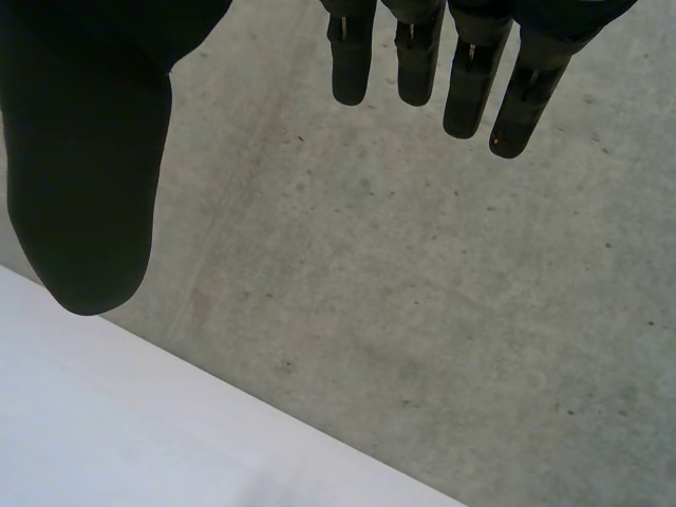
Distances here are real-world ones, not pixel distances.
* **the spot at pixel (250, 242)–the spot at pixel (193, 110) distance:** 10 in
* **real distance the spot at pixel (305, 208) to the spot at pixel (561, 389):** 19 in
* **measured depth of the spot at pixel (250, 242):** 27 in
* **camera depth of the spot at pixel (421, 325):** 26 in
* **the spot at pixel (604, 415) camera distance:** 25 in
